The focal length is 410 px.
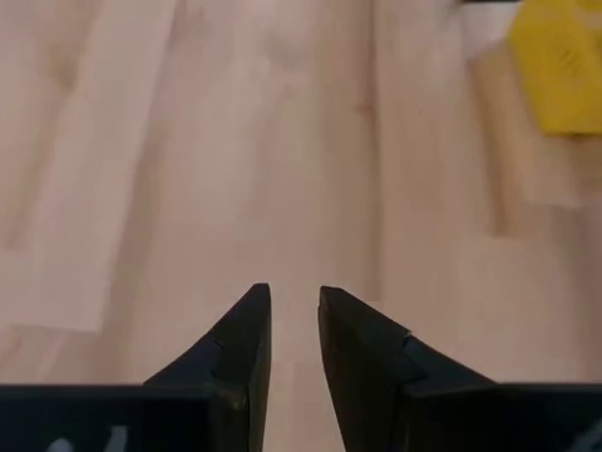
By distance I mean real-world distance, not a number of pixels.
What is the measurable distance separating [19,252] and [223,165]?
112 mm

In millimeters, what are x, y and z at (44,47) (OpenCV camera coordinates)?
(-152, -106, 228)

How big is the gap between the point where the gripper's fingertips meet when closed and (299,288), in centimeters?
10.3

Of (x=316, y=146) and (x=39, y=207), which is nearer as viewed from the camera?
(x=39, y=207)

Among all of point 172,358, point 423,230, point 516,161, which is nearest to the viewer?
point 172,358

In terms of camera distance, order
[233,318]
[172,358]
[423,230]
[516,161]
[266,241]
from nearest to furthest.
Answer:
[233,318] < [172,358] < [266,241] < [423,230] < [516,161]

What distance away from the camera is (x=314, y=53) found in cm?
27.0

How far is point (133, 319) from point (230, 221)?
6.9 centimetres

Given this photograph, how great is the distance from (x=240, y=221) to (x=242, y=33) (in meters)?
0.132

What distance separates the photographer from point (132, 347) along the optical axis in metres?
0.183

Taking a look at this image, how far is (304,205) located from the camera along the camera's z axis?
0.229 m

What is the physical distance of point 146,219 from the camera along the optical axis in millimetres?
206

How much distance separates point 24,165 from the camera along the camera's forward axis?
201mm

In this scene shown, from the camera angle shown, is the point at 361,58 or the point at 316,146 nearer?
the point at 316,146

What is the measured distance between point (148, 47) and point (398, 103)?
0.162 metres

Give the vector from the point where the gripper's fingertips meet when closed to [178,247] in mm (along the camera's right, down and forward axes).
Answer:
(-63, -8, 95)

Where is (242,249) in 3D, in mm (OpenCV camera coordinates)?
(-31, 12, 212)

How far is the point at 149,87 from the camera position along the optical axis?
234mm

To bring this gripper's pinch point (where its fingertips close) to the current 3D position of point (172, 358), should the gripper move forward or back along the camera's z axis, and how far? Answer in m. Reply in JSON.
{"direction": "forward", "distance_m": 0.076}

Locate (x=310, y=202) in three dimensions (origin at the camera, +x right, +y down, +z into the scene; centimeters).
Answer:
(0.5, -1.3, 23.0)

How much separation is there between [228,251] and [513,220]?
0.564 ft

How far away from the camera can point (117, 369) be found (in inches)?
7.00

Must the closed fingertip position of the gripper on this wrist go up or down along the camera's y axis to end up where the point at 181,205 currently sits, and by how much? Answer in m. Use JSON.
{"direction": "up", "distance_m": 0.030}

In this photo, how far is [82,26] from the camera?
0.239 metres

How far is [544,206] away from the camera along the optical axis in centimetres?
26.6

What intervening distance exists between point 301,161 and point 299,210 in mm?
31
